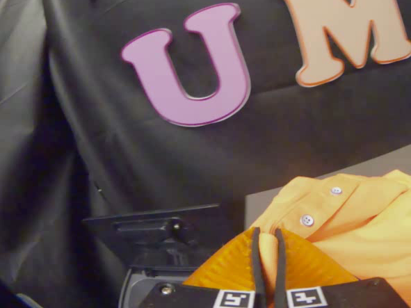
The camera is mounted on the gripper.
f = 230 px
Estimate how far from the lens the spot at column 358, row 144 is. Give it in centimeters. 47.0 centimeters or so.
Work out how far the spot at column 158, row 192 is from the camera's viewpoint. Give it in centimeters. Estimated at 63.4 centimeters.
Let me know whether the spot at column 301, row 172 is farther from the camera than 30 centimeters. yes
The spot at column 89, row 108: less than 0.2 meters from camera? no
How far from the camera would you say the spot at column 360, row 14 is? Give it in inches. Roughly 12.3 inches from the viewpoint.
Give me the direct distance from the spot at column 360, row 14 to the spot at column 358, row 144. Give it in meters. Estimated: 0.365 meters.
